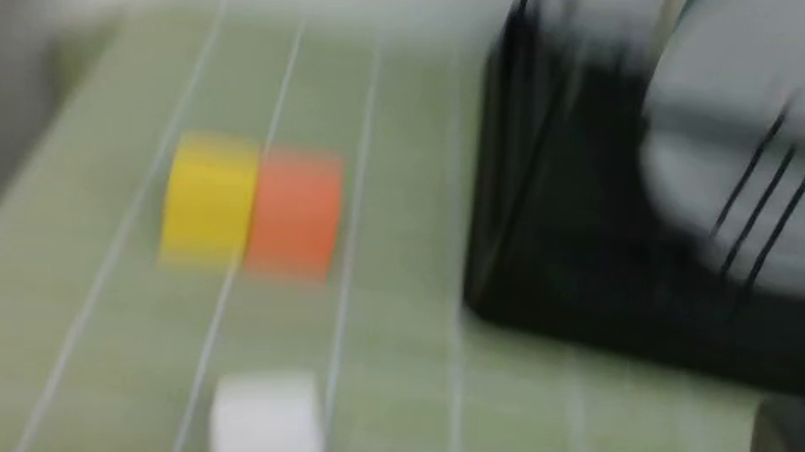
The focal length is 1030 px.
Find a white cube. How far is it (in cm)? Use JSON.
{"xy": [266, 418], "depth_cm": 35.7}
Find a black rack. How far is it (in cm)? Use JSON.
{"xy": [578, 261], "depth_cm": 45.8}
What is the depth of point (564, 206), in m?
0.53
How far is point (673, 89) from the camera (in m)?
0.50
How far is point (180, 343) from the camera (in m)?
0.42
